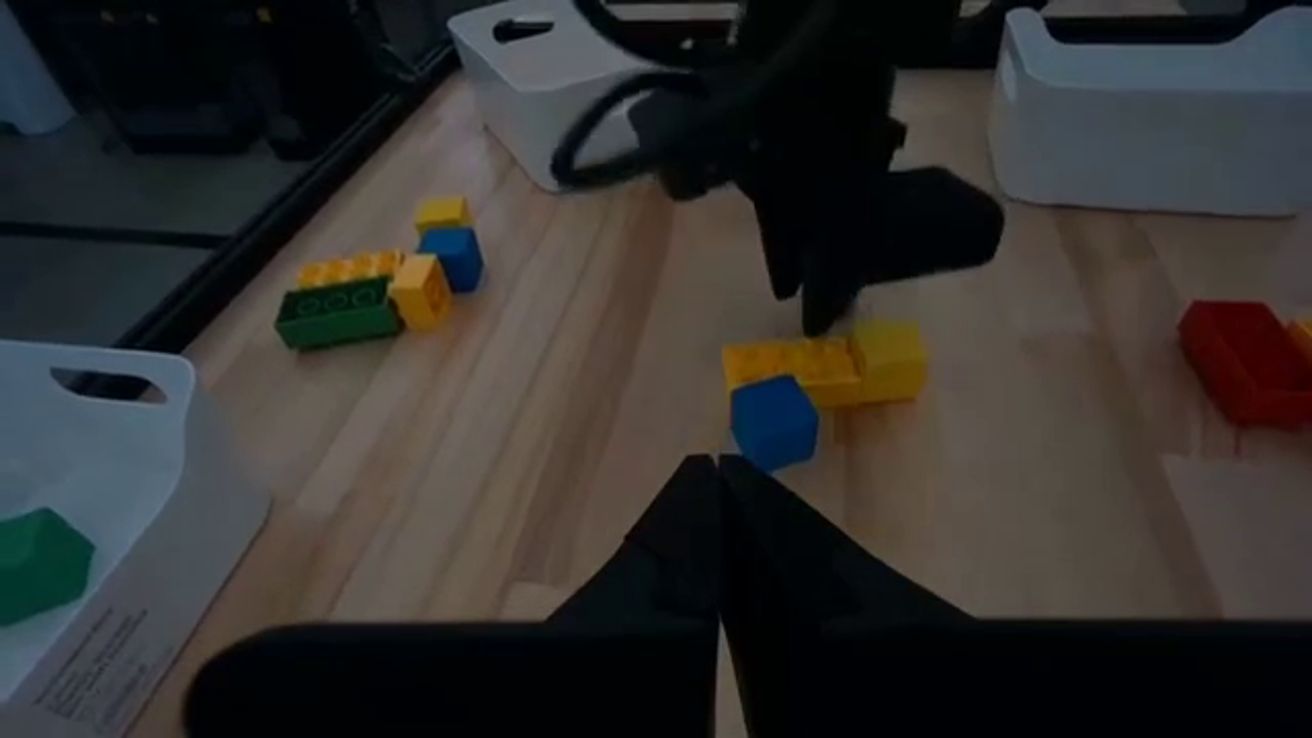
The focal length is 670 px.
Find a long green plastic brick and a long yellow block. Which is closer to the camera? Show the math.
Long green plastic brick: at (48, 552), depth ≈ 26.9 cm
Long yellow block: at (417, 290), depth ≈ 37.3 cm
Comparison: 26.9 < 37.3
Answer: long green plastic brick
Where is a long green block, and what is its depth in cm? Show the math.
Location: (339, 314)
Endpoints: (275, 324), (392, 305)
Apparent size = sqrt((392 - 275)^2 + (324 - 305)^2) = 119 px
Real size ≈ 6.7 cm
Depth = focal length * real size / apparent size = 670 * 6.7 / 119 = 37.7 cm
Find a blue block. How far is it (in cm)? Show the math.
Location: (771, 411)
Endpoints: (764, 382), (786, 463)
Apparent size = sqrt((786 - 764)^2 + (463 - 382)^2) = 84 px
Real size ≈ 3.8 cm
Depth = focal length * real size / apparent size = 670 * 3.8 / 84 = 30.3 cm
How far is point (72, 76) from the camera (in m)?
2.600
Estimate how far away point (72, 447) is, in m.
0.317
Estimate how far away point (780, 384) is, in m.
0.303
